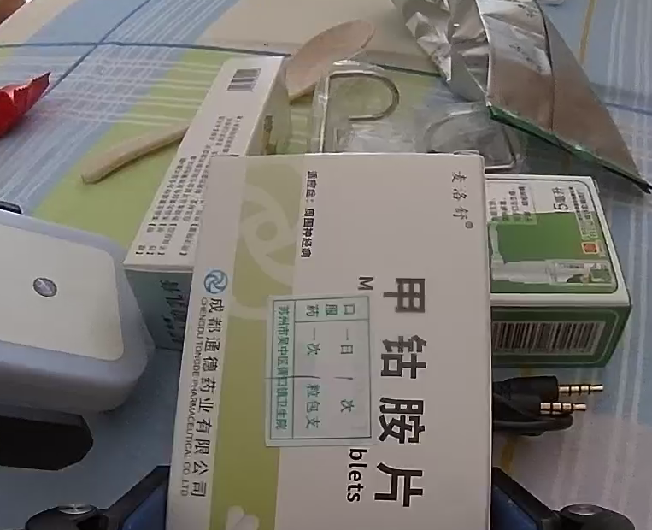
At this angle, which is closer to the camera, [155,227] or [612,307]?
[612,307]

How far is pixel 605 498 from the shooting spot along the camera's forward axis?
0.152 metres

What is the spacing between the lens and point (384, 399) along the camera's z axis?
12.1cm

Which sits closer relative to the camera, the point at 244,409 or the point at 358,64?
the point at 244,409

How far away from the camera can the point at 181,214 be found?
0.623ft

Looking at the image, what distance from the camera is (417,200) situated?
0.138 metres

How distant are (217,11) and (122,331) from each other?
10.45 inches

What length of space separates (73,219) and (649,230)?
0.758 ft

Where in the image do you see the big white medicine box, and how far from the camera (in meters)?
(330, 410), 0.122 meters

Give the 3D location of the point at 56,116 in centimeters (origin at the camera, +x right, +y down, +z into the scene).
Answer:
(-14.4, -8.2, 31.9)

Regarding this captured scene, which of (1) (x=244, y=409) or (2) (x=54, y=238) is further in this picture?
(2) (x=54, y=238)

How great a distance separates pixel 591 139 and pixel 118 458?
20.1 centimetres

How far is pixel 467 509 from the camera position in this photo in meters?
0.108

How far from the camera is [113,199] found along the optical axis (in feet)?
0.860

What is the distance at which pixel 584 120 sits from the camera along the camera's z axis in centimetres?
22.7

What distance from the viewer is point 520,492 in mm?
107

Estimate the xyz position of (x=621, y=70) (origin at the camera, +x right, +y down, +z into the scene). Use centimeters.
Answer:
(14.9, -10.2, 29.2)

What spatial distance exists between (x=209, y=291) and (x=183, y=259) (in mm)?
44
